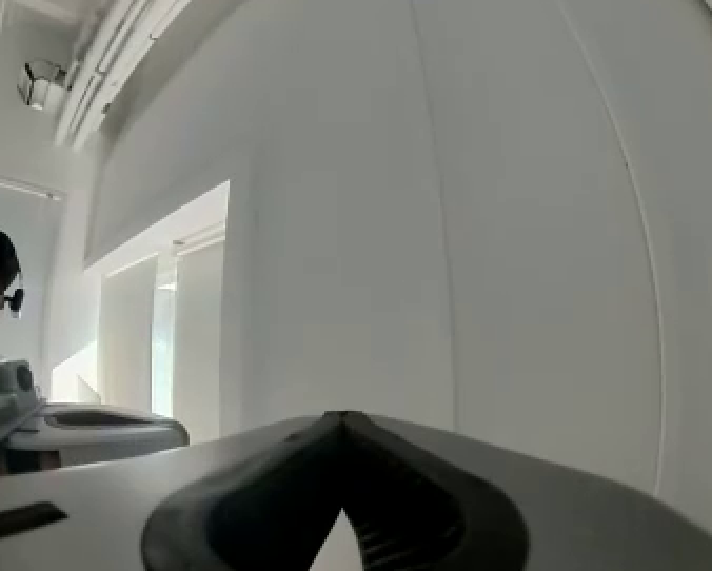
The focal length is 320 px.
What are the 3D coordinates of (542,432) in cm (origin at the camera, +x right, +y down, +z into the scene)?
(23.7, 19.1, 36.4)

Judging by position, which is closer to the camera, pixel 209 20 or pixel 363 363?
pixel 363 363

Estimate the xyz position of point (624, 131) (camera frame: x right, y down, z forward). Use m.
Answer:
(0.367, -0.198, 0.330)

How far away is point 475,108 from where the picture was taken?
455 mm

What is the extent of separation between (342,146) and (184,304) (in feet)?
3.29

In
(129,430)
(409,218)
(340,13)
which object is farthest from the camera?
(340,13)

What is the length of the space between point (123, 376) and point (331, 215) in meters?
1.81

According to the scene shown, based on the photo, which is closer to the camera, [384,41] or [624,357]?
[624,357]

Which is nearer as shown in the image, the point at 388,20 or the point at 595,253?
the point at 595,253

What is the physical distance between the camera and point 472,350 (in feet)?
1.41

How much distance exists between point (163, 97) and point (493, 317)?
77.13 inches

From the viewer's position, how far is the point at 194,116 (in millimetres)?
1081

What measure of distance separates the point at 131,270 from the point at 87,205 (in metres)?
1.07

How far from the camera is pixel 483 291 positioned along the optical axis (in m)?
0.43

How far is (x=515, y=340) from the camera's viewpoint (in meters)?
0.40

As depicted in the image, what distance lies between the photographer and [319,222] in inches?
24.16

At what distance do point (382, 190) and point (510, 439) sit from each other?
0.43m

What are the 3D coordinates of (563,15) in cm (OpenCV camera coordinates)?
(35.4, -43.8, 37.1)

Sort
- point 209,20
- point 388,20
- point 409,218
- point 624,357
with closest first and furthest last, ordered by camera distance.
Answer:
point 624,357
point 409,218
point 388,20
point 209,20

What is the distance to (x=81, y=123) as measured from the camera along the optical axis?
1.74 m

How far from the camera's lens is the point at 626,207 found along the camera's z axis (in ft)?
1.08

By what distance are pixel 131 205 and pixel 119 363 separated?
1.00 m

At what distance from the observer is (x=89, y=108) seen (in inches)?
63.39
